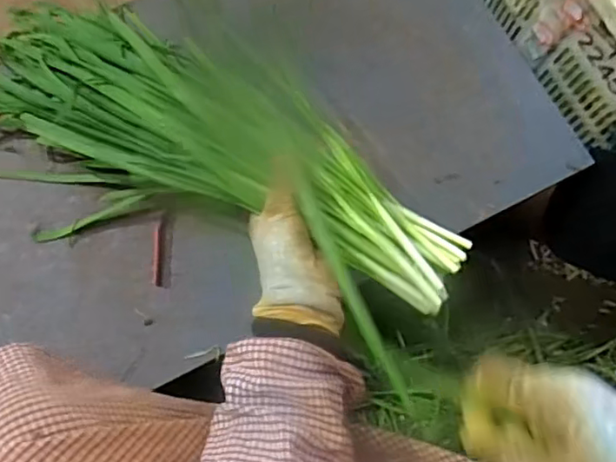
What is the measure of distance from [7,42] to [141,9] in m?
0.141

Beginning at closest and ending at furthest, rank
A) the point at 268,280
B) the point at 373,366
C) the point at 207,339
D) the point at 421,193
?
the point at 268,280 < the point at 207,339 < the point at 421,193 < the point at 373,366

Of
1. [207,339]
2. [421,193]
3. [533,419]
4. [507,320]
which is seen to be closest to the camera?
[533,419]

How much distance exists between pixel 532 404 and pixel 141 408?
0.259 meters

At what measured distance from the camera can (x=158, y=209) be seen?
560mm

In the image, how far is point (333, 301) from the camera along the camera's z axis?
0.447 meters

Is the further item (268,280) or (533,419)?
(268,280)

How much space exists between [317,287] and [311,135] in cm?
12.5

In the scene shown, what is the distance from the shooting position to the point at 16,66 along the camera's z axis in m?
0.571

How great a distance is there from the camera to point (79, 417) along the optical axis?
368mm

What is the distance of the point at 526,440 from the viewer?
367 millimetres

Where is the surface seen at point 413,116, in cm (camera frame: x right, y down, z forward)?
(10.5, -11.7, 62.9)

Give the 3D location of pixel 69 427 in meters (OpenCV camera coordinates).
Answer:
(-0.150, 0.124, 0.355)

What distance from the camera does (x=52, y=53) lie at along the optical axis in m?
0.558

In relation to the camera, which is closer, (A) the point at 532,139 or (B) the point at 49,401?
(B) the point at 49,401

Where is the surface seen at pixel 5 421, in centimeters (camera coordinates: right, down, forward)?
(-18.9, 12.0, 34.9)

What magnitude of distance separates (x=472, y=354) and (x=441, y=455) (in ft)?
1.093

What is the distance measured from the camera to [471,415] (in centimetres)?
38.9

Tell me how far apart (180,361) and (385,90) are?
347 millimetres

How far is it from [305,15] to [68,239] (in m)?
0.340

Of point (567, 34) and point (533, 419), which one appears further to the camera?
point (567, 34)

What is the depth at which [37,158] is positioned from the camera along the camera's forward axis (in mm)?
566

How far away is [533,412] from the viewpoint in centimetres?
36.3
